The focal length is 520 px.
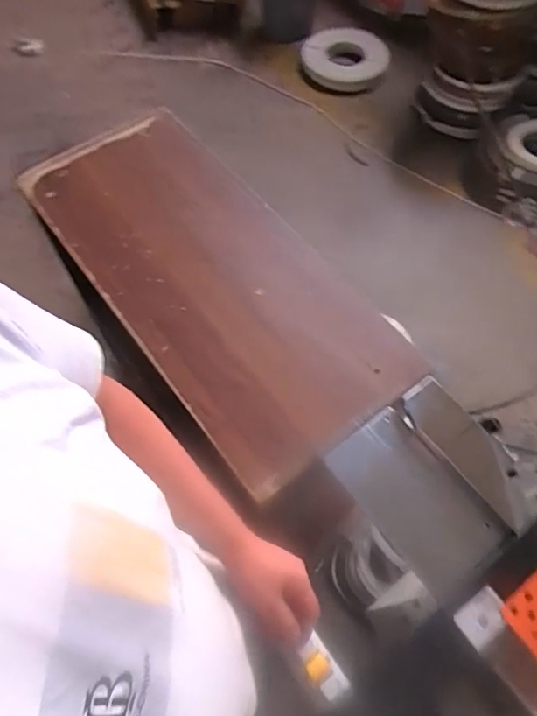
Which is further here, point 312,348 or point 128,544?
point 312,348

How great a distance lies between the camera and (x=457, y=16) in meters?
2.007

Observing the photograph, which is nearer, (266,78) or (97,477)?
(97,477)

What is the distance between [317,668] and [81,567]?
0.465 metres

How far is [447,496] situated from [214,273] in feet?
1.713

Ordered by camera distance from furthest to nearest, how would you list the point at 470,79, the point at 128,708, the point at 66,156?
the point at 470,79
the point at 66,156
the point at 128,708

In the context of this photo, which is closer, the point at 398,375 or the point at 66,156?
the point at 398,375

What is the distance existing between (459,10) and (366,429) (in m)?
1.918

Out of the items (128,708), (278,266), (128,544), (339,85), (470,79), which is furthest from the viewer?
(339,85)

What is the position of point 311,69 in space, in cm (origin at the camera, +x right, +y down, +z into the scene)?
(20.7, -137.8, 250.1)

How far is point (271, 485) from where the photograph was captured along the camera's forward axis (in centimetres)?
74.8

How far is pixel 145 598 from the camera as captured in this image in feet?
1.064

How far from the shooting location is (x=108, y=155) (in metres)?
1.049

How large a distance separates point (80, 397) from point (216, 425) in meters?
0.437

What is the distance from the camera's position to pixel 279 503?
1556 mm

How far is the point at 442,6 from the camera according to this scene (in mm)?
1989

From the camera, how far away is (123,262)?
944mm

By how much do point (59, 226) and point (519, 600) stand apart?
927 mm

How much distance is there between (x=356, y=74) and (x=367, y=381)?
213.9cm

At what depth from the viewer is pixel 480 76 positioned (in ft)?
6.950

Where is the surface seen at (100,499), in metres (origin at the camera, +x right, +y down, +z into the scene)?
(-0.104, 0.087, 0.324)

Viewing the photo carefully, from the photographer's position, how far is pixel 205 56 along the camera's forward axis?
2.548 m

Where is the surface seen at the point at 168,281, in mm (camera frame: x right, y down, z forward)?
(-174, -133, 909)
